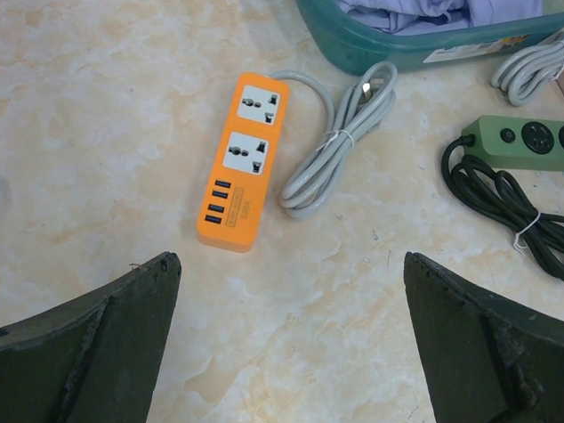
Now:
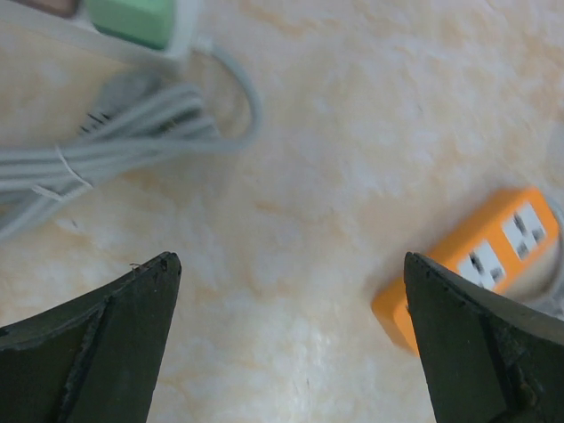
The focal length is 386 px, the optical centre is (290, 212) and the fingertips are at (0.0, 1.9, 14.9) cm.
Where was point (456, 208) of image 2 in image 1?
[215, 130]
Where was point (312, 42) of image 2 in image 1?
[14, 109]
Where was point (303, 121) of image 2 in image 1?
[47, 162]
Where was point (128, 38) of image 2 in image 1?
out of view
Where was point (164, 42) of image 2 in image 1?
out of view
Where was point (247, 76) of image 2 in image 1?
out of view
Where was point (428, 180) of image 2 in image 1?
[176, 129]
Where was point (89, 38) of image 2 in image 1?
out of view
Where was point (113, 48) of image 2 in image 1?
out of view
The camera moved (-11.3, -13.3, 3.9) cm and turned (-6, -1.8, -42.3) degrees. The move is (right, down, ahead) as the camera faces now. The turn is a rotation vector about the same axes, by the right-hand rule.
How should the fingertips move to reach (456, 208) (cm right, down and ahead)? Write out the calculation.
Match in image 1: (215, 130)
Lens distortion: small
Without the rotation = (215, 130) rotated by (6, 1.8, 42.3) degrees = (316, 64)
Disparity in y = 64 - 208 = -144 px
Pixels from centre = 64 - 212 = -148 px
Depth = (focal length * move down - pixels from centre * move ahead) / disparity = (386 * (-13.3) - (-148) * 3.9) / (-144) = (-5133.8 - (-577.2)) / (-144) = -4556.6 / (-144) = 31.6 cm
Right of the camera = (x - centre x) * depth / focal length = (456 - 290) * 31.6 / 386 = 13.6 cm
Down from the camera = (y - centre y) * depth / focal length = (208 - 212) * 31.6 / 386 = -0.3 cm
From the fingertips = (right, down, depth) - fingertips = (13.6, -0.3, 31.6) - (0.0, 1.9, 14.9) = (13.6, -2.2, 16.7) cm
Would closing now pinch that exact spot? no
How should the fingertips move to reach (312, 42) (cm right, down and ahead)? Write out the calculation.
Match in image 1: (14, 109)
Lens distortion: small
Without the rotation = (14, 109) rotated by (6, 1.8, 42.3) degrees = (176, -94)
Disparity in x = 176 - 312 = -136 px
Pixels from centre = 176 - 290 = -114 px
Depth = (focal length * move right - pixels from centre * move ahead) / disparity = (386 * (-11.3) - (-114) * 3.9) / (-136) = (-4361.8 - (-444.6)) / (-136) = -3917.2 / (-136) = 28.8 cm
Right of the camera = (x - centre x) * depth / focal length = (312 - 290) * 28.8 / 386 = 1.6 cm
Down from the camera = (y - centre y) * depth / focal length = (42 - 212) * 28.8 / 386 = -12.7 cm
From the fingertips = (right, down, depth) - fingertips = (1.6, -12.7, 28.8) - (0.0, 1.9, 14.9) = (1.6, -14.6, 13.9) cm
Would closing now pinch that exact spot? no
